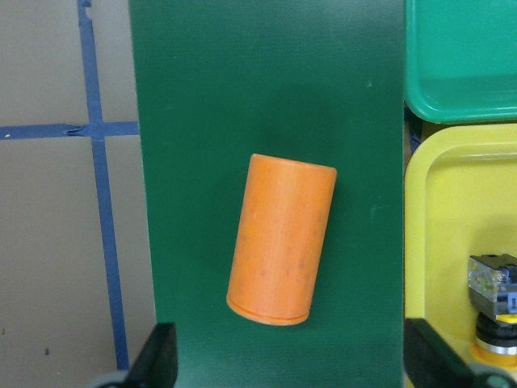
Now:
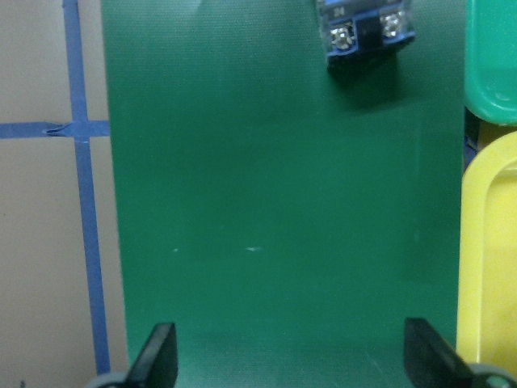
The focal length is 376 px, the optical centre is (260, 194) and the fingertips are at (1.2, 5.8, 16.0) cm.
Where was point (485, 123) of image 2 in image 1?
[425, 122]
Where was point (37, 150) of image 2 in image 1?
[58, 148]
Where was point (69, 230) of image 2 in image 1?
[88, 216]
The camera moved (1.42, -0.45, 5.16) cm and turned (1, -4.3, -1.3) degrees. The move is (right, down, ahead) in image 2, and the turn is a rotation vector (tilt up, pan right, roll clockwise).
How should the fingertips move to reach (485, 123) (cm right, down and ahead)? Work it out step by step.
Same point in image 1: (425, 122)
Lens distortion: small
Without the rotation = (425, 122) rotated by (-1, 4.3, 1.3) degrees = (461, 130)
Disparity in x = 461 − 485 = -24 px
Pixels from centre = 461 − 260 = 201 px
Depth = (focal length × move right − pixels from centre × move ahead) ÷ disparity = (376 × 1.42 − 201 × 5.16) ÷ (-24) = (533.92 − 1037.16) ÷ (-24) = -503.24 ÷ (-24) = 21.0 cm
Right of the camera = (x − centre x) × depth ÷ focal length = (485 − 260) × 21.0 ÷ 376 = 12.6 cm
Down from the camera = (y − centre y) × depth ÷ focal length = (123 − 194) × 21.0 ÷ 376 = -4.0 cm
From the fingertips = (right, down, depth) − fingertips = (12.6, -4.0, 21.0) − (1.2, 5.8, 16.0) = (11.4, -9.8, 5.0) cm
Between the fingers? no
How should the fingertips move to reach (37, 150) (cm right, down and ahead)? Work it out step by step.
Same point in image 1: (58, 148)
Lens distortion: small
Without the rotation = (58, 148) rotated by (-1, 4.3, 1.3) degrees = (94, 152)
Disparity in x = 94 − 37 = 57 px
Pixels from centre = 94 − 260 = -166 px
Depth = (focal length × move right − pixels from centre × move ahead) ÷ disparity = (376 × 1.42 − (-166) × 5.16) ÷ 57 = (533.92 − (-856.56)) ÷ 57 = 1390.48 ÷ 57 = 24.4 cm
Right of the camera = (x − centre x) × depth ÷ focal length = (37 − 260) × 24.4 ÷ 376 = -14.5 cm
Down from the camera = (y − centre y) × depth ÷ focal length = (150 − 194) × 24.4 ÷ 376 = -2.9 cm
From the fingertips = (right, down, depth) − fingertips = (-14.5, -2.9, 24.4) − (1.2, 5.8, 16.0) = (-15.7, -8.7, 8.4) cm
Between the fingers? no
